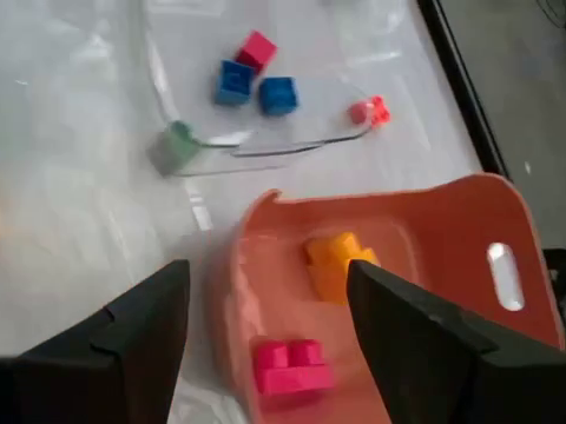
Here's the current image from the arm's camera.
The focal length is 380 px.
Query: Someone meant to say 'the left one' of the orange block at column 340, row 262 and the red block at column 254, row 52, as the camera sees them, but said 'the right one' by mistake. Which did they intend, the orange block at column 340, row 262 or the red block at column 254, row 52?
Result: the red block
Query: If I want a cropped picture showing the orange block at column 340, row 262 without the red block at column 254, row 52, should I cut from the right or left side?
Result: left
